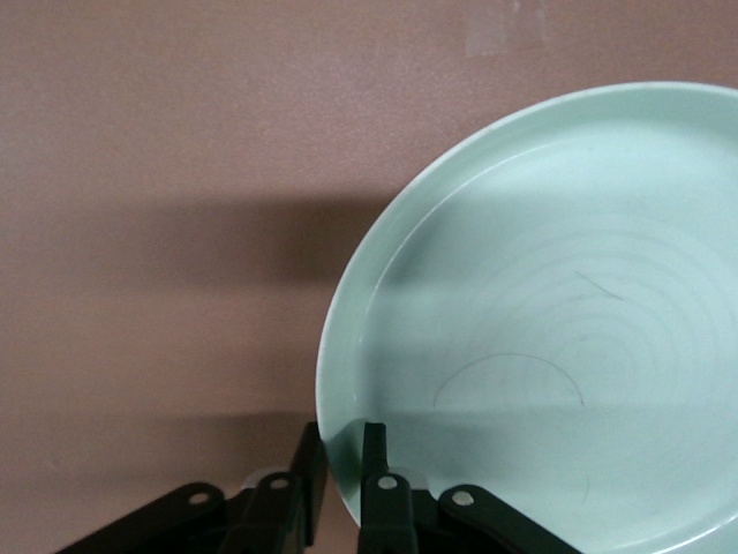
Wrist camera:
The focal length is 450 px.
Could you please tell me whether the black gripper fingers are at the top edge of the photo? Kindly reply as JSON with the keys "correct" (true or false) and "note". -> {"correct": false, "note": "The black gripper fingers are at the bottom edge of the photo, not the top."}
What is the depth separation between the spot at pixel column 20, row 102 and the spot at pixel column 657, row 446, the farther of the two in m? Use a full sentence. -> With the spot at pixel column 20, row 102 set to zero depth, the spot at pixel column 657, row 446 sits at 0.029 meters.
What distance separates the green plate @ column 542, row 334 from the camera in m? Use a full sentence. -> The green plate @ column 542, row 334 has a depth from the camera of 0.151 meters.
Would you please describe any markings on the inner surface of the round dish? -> It has faint concentric rings and a few thin, dark hair-like lines, one of them curved in an arc.
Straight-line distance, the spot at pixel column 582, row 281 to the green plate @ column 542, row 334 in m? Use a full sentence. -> The straight-line distance between the spot at pixel column 582, row 281 and the green plate @ column 542, row 334 is 0.022 meters.
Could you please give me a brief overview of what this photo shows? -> A pale green plate rests on a plain brownish-pink surface, with its right side running out of view. Two black gripper fingers reach in from the bottom, one on either side of the plate's rim. Soft shadows fall across the surface and the plate.
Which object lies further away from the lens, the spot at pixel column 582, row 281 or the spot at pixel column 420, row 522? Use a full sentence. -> Of the two, the spot at pixel column 582, row 281 and the spot at pixel column 420, row 522, the farther is the spot at pixel column 582, row 281.
